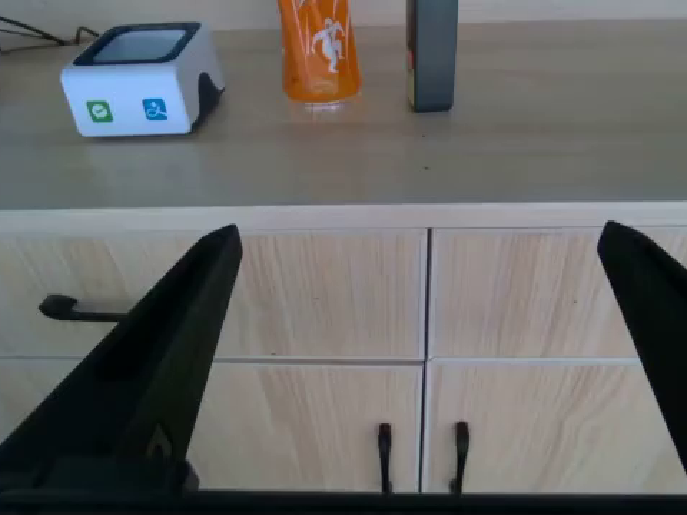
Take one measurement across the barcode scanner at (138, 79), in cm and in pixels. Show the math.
Actual span ~ 13.2 cm
Edge pixels: (62, 83), (222, 76)
Span in pixels = sqrt((222 - 62)**2 + (83 - 76)**2) = 160 px
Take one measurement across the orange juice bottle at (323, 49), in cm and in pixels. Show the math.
Actual span ~ 5.8 cm
Edge pixels: (284, 52), (355, 48)
Span in pixels = sqrt((355 - 284)**2 + (52 - 48)**2) = 71 px
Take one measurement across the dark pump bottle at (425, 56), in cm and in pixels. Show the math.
Actual span ~ 3.9 cm
Edge pixels: (408, 56), (455, 56)
Span in pixels = 455 - 408 = 47 px
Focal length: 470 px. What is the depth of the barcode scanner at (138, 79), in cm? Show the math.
Distance from the camera = focal length * actual span / span in pixels = 470 * 13.2 / 160 = 38.8 cm
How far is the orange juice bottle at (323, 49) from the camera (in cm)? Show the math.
Distance from the camera = focal length * actual span / span in pixels = 470 * 5.8 / 71 = 38.4 cm
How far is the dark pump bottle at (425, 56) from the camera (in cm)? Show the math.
Distance from the camera = focal length * actual span / span in pixels = 470 * 3.9 / 47 = 39.0 cm
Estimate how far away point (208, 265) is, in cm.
9.9
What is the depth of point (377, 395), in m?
0.440
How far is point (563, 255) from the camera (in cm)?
34.3
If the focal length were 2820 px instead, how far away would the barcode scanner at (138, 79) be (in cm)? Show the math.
Distance from the camera = focal length * actual span / span in pixels = 2820 * 13.2 / 160 = 232.7 cm
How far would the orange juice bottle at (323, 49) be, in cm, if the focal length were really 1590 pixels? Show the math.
Distance from the camera = focal length * actual span / span in pixels = 1590 * 5.8 / 71 = 129.9 cm
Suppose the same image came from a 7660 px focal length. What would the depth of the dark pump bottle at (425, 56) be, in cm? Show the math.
Distance from the camera = focal length * actual span / span in pixels = 7660 * 3.9 / 47 = 635.6 cm
